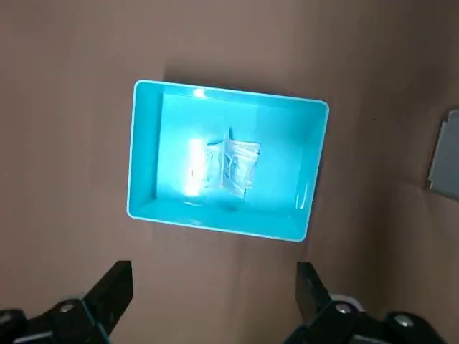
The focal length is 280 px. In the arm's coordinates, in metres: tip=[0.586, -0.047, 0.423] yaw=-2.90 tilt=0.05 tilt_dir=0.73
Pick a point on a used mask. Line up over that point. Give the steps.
Used mask: pixel (232, 165)
Spot straight below the gripper: (239, 169)
Error right in the picture ≈ -0.014 m
Error up in the picture ≈ 0.009 m
Picture right, in the arm's axes = (cos(yaw), sin(yaw)) = (cos(-2.90), sin(-2.90)) = (-0.971, -0.239)
Picture up, in the arm's axes = (-sin(yaw), cos(yaw)) = (0.239, -0.971)
Move = error right × picture right + error up × picture up = -0.014 × (-0.971, -0.239) + 0.009 × (0.239, -0.971) = (0.016, -0.005) m
New position = tip + move = (0.586, -0.047) + (0.016, -0.005) = (0.602, -0.052) m
Distance to move = √(0.016² + (-0.005)²) = 0.017 m
Already lined up (within 0.02 m)? 0.017 < 0.02, so yes
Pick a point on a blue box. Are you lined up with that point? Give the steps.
Blue box: pixel (309, 172)
Spot straight below the gripper: (239, 169)
Error right in the picture ≈ 0.128 m
Error up in the picture ≈ 0.005 m
Picture right, in the arm's axes = (cos(yaw), sin(yaw)) = (cos(-2.90), sin(-2.90)) = (-0.971, -0.239)
Picture up, in the arm's axes = (-sin(yaw), cos(yaw)) = (0.239, -0.971)
Move = error right × picture right + error up × picture up = 0.128 × (-0.971, -0.239) + 0.005 × (0.239, -0.971) = (-0.123, -0.035) m
New position = tip + move = (0.586, -0.047) + (-0.123, -0.035) = (0.463, -0.082) m
Distance to move = √((-0.123)² + (-0.035)²) = 0.128 m
Lined up (within 0.02 m)? 0.128 ≥ 0.02, so no
